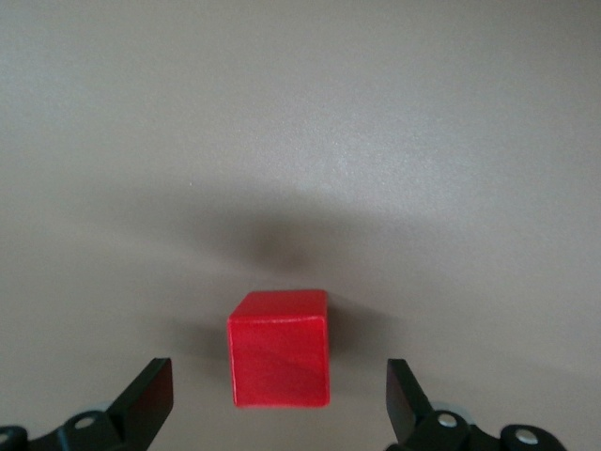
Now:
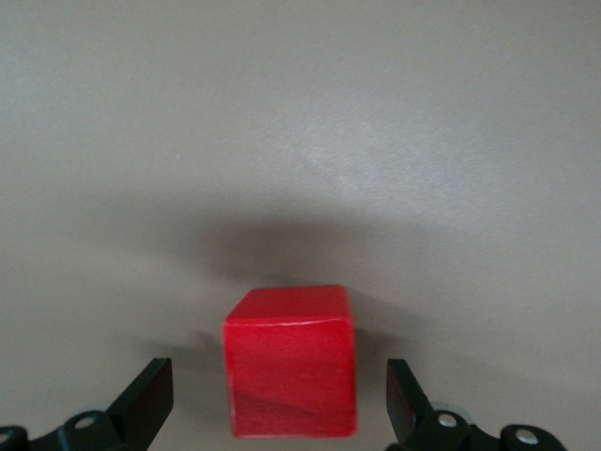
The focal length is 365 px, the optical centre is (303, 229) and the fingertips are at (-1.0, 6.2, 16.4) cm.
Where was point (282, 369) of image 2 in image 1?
[272, 355]
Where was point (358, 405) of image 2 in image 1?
[331, 382]
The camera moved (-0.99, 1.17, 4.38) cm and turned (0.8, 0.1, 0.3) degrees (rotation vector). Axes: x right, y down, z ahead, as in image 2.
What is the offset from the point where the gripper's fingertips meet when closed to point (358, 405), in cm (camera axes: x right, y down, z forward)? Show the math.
Match in image 1: (331, 382)
Lens distortion: small
With the camera's turn undone = (331, 382) rotated by (-0.8, -0.1, -0.3) degrees = (331, 388)
Disparity in x = 331 - 358 = -27 px
Pixels from centre = 331 - 303 = 28 px
Depth = (focal length * move right - pixels from centre * move ahead) / disparity = (365 * (-0.99) - 28 * 4.38) / (-27) = (-361.35 - 122.64) / (-27) = -483.99 / (-27) = 17.9 cm
Right of the camera = (x - centre x) * depth / focal length = (358 - 303) * 17.9 / 365 = 2.7 cm
Down from the camera = (y - centre y) * depth / focal length = (405 - 229) * 17.9 / 365 = 8.6 cm
Offset = (right, down, depth) - fingertips = (2.7, 8.6, 17.9) - (-1.0, 6.2, 16.4) = (3.7, 2.4, 1.5) cm
Between the fingers? no
